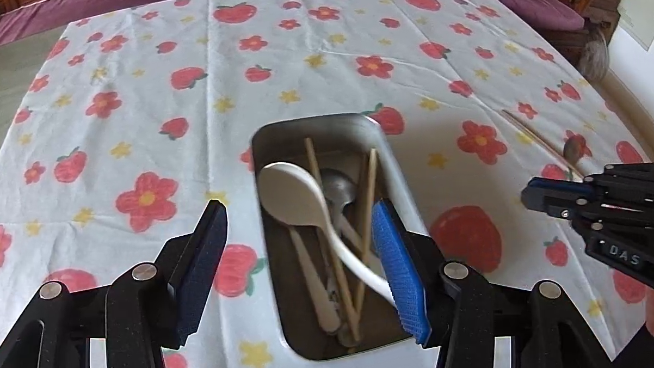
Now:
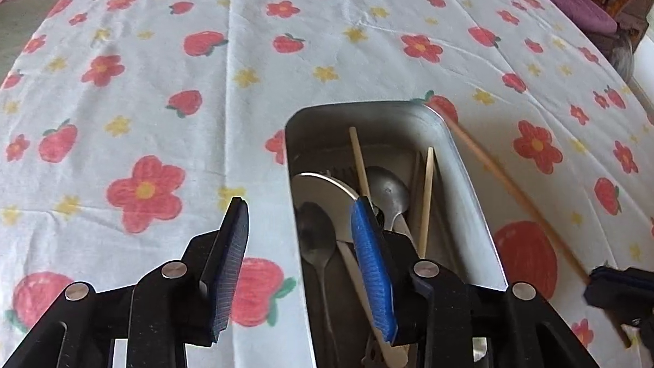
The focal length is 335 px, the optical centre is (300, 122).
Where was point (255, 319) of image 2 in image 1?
[237, 290]
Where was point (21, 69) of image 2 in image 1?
[29, 106]
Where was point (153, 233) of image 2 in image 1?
[155, 230]
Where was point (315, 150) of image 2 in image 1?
[278, 159]
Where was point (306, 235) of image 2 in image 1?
[274, 224]
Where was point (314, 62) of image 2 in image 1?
[280, 87]
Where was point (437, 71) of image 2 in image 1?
[387, 86]
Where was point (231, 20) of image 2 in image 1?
[209, 56]
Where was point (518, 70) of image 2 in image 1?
[466, 77]
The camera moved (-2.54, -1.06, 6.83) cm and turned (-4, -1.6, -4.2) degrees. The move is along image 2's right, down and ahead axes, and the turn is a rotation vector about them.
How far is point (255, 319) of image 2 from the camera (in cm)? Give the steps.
Same point in image 1: (237, 290)
Lens distortion: too large to triangulate
Estimated depth ≈ 19.0 cm
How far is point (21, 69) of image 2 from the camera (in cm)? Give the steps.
Same point in image 1: (29, 106)
Lens distortion: too large to triangulate
Estimated depth ≈ 34.1 cm
